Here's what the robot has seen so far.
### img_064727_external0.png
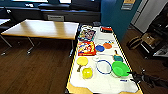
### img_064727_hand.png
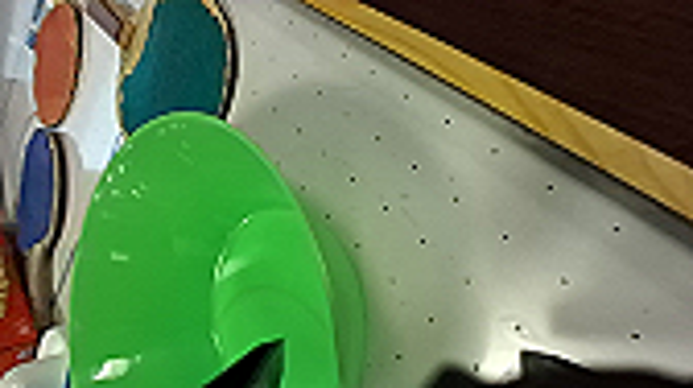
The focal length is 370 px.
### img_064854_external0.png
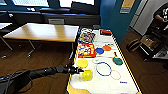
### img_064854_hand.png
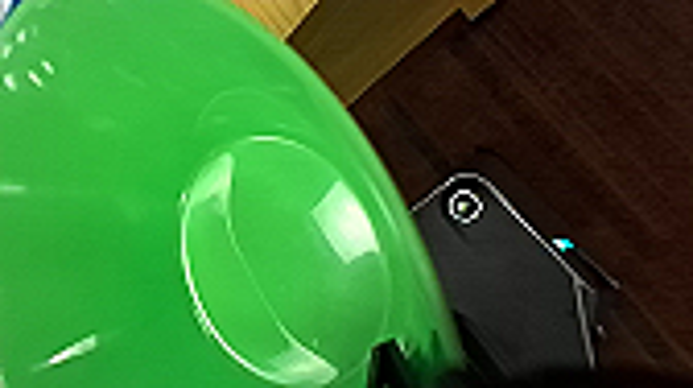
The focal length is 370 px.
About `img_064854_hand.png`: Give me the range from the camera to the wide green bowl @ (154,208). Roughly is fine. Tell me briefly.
Approximately 0.17 meters.
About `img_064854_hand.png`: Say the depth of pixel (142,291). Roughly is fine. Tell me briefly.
About 0.17 meters.
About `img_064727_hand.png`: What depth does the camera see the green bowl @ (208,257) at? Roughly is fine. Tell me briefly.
Depth: 0.25 meters.
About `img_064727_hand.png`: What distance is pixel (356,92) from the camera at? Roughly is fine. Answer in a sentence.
That's 0.20 meters.
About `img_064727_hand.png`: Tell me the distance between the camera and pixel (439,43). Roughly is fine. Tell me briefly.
0.16 meters or so.
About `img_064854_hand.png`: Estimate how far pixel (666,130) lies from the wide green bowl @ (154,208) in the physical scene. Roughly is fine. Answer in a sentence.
They're about 0.90 meters apart.
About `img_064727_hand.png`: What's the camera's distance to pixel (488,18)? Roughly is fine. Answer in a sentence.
Pixel (488,18) sits about 0.89 meters away.
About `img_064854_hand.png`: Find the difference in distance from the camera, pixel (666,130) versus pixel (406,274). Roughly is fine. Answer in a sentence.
That's about 0.62 meters.
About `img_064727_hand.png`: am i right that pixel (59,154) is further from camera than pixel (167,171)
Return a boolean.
true
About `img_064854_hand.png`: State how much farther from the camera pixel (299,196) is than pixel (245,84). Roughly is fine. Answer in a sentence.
Pixel (299,196) is farther by 0.03 meters.
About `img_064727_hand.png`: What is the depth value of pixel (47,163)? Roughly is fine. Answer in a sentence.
It's 0.47 meters away.
